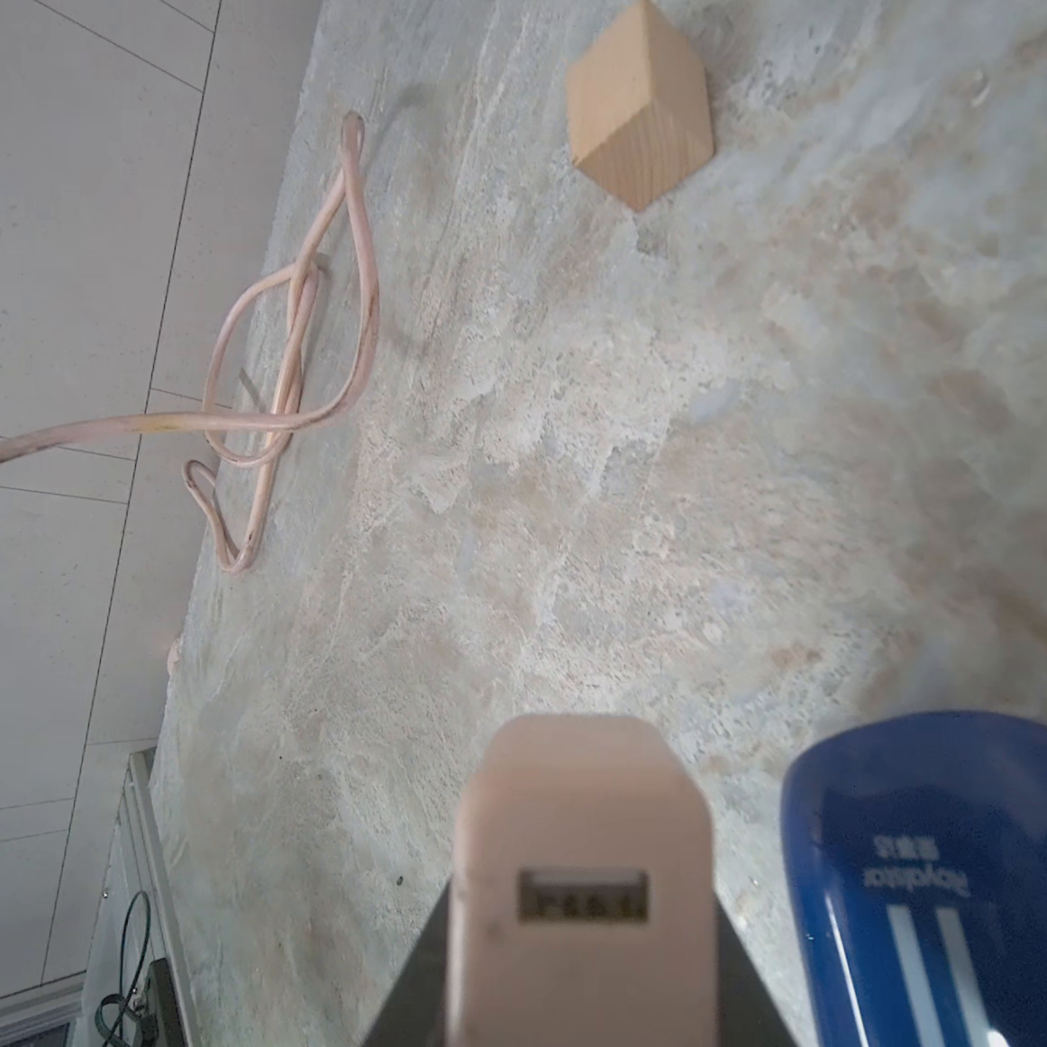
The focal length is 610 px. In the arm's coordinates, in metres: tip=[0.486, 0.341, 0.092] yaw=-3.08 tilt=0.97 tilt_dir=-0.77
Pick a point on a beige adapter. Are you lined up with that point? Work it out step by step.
Beige adapter: at (583, 928)
Spot straight below the gripper: (778, 812)
Gap right in the image ≈ 0.024 m (as if seen from straight overhead; perspective puts the point's pixel left of the landing spot)
Gap up in the image ≈ 0.006 m (as if seen from straight overhead; perspective puts the point's pixel below the landing spot)
Image right, in the arm's axes = (cos(yaw), sin(yaw)) = (cos(-3.08), sin(-3.08)) = (-0.998, -0.062)
Image up, in the arm's axes = (-sin(yaw), cos(yaw)) = (0.062, -0.998)
Move = gap right · image right + gap up · image up = 0.024 · (-0.998, -0.062) + 0.006 · (0.062, -0.998) = (-0.024, -0.007) m
New position = tip + move = (0.486, 0.341) + (-0.024, -0.007) = (0.462, 0.334) m
Distance to move = √((-0.024)² + (-0.007)²) = 0.025 m
Lined up (within 0.02 m)? 0.025 ≥ 0.02, so no
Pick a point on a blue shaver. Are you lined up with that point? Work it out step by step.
Blue shaver: at (986, 905)
Spot straight below the gripper: (778, 812)
Gap right in the image ≈ 0.048 m
Gap up in the image ≈ 0.000 m
Image right, in the arm's axes = (cos(yaw), sin(yaw)) = (cos(-3.08), sin(-3.08)) = (-0.998, -0.062)
Image up, in the arm's axes = (-sin(yaw), cos(yaw)) = (0.062, -0.998)
Move = gap right · image right + gap up · image up = 0.048 · (-0.998, -0.062) + 0.000 · (0.062, -0.998) = (-0.048, -0.003) m
New position = tip + move = (0.486, 0.341) + (-0.048, -0.003) = (0.438, 0.338) m
Distance to move = √((-0.048)² + (-0.003)²) = 0.048 m
Lined up (within 0.02 m)? 0.048 ≥ 0.02, so no
